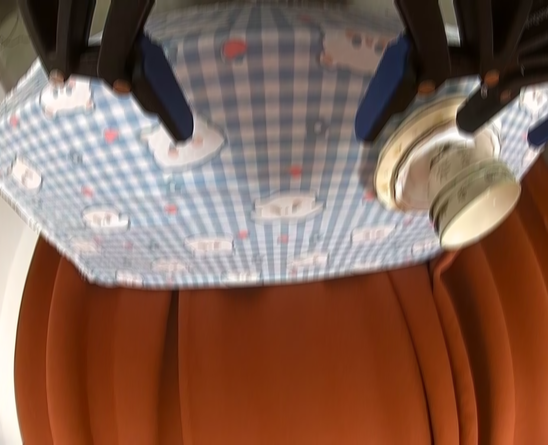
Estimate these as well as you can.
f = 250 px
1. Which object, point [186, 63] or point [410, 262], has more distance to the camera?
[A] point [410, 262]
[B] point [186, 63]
A
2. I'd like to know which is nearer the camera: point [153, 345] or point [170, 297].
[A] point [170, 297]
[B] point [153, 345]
B
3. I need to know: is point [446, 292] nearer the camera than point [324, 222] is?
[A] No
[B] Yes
A
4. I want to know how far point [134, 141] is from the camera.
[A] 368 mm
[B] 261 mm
B
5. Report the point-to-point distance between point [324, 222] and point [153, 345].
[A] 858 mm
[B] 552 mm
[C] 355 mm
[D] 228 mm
B
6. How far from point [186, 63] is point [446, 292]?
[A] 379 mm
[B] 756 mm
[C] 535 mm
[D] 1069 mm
B
